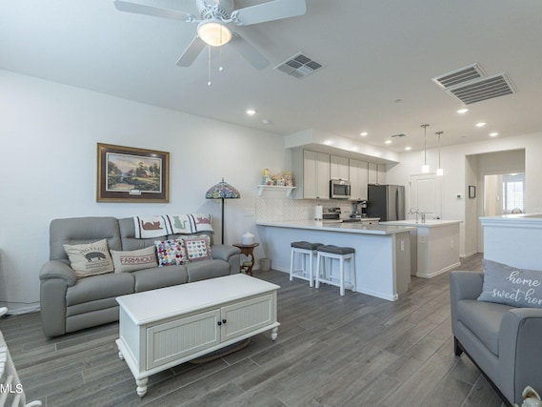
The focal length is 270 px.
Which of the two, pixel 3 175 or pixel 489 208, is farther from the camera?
pixel 489 208

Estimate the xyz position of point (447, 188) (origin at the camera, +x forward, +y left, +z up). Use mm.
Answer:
(6721, -4217, 366)

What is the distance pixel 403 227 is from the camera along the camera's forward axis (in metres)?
4.02

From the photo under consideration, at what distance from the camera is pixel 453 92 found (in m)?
3.56

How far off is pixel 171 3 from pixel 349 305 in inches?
137

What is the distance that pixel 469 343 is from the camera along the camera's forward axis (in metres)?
1.94

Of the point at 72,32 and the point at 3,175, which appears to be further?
the point at 3,175

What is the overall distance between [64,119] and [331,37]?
3.21 metres

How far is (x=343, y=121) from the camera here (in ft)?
15.6

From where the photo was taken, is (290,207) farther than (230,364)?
Yes

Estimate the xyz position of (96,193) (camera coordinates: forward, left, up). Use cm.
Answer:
(344, 228, 12)

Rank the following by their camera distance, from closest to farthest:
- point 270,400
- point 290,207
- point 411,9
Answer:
point 270,400 → point 411,9 → point 290,207

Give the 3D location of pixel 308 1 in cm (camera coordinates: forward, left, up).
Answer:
(196, -26, 145)

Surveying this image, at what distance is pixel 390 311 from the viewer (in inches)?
125

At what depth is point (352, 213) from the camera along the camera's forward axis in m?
7.14

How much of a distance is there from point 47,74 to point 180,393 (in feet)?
11.7

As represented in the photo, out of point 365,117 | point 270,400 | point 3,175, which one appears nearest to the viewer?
point 270,400

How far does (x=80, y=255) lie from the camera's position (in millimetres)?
2811

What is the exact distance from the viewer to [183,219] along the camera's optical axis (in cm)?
392

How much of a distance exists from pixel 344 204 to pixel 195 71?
5.14 metres

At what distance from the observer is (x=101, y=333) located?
2.55 meters

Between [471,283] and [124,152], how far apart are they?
4.08 meters

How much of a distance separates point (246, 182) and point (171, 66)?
2.53m
